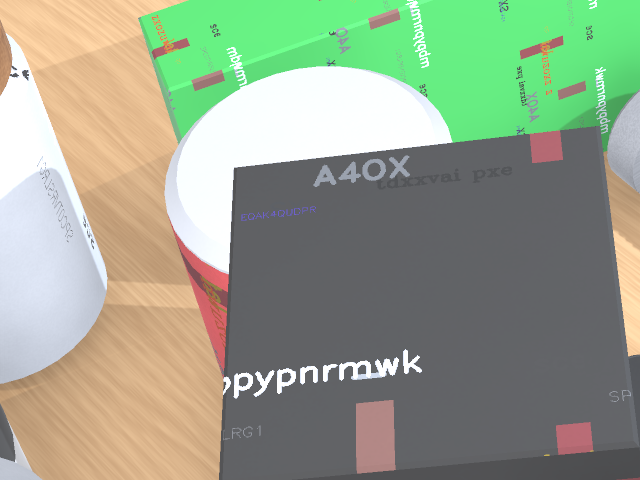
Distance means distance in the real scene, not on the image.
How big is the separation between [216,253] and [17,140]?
95mm

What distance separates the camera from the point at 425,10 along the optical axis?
1.866 ft

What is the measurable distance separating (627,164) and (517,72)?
1.70 inches

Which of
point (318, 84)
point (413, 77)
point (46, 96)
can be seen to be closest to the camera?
point (318, 84)

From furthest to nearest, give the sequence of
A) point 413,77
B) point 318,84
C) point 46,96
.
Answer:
point 46,96
point 413,77
point 318,84

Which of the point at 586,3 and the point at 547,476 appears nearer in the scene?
the point at 547,476

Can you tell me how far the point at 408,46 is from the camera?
57.6 cm

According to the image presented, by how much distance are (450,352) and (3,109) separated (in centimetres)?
24.2

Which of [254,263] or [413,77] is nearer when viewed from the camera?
[254,263]

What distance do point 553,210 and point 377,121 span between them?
0.496 feet

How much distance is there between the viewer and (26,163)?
56.1cm

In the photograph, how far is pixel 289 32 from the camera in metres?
0.57

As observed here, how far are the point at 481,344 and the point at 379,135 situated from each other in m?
0.17

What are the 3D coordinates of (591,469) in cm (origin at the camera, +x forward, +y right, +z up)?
(32.7, 4.4, -3.8)

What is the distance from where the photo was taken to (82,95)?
2.277ft

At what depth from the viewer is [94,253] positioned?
2.013 feet

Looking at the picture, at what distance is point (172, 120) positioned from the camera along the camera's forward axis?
0.60m

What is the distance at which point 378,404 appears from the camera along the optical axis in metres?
0.34

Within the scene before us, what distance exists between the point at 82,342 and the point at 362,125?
15.5 cm

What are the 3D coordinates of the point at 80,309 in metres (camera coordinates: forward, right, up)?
(0.606, -0.073, -0.021)

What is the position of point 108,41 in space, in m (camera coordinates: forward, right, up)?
(0.711, -0.075, 0.071)

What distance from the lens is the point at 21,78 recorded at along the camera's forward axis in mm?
558
